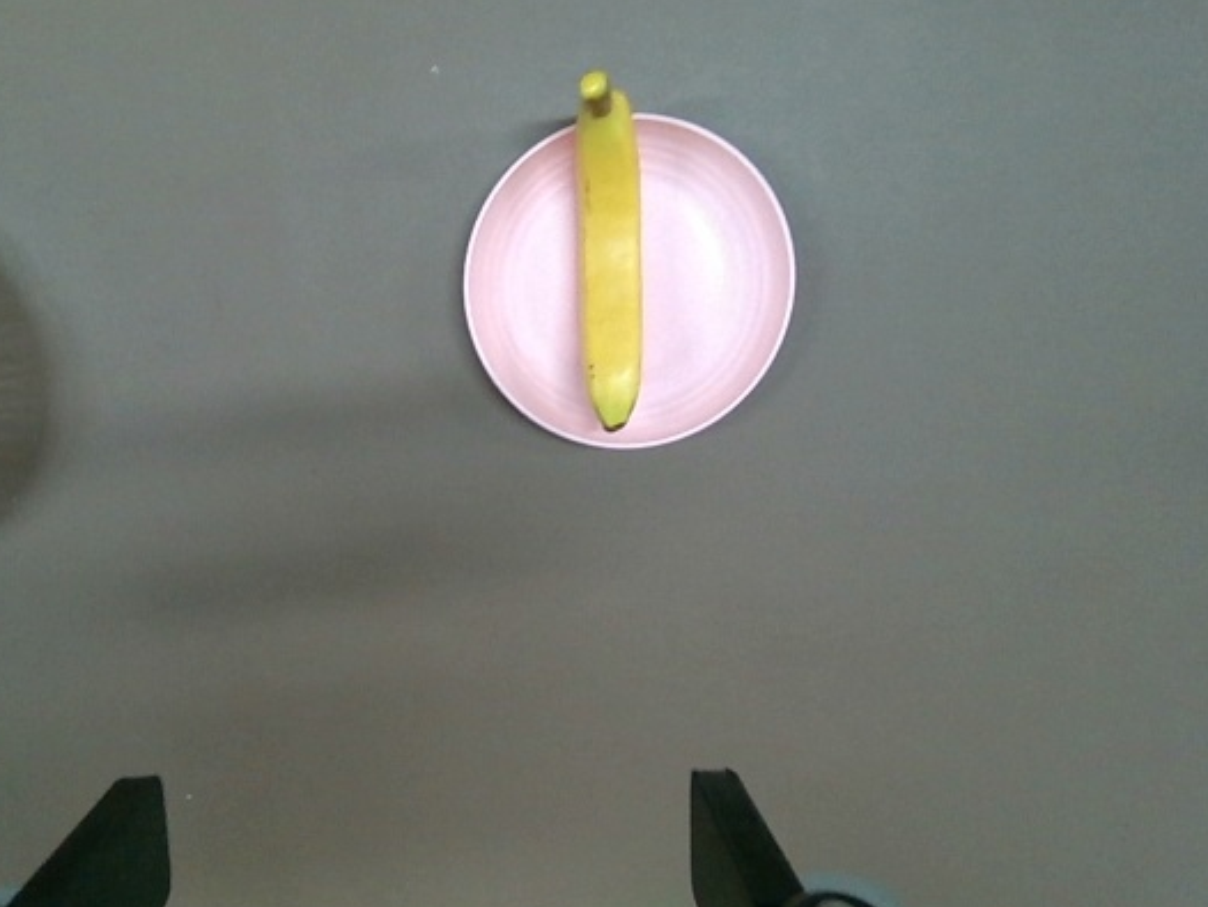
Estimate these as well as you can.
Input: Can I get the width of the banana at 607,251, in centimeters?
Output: 3 cm.
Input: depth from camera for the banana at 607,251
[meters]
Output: 0.51 m.
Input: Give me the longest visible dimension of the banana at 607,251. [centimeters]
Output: 20 cm.
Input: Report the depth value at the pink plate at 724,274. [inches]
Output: 21 in.
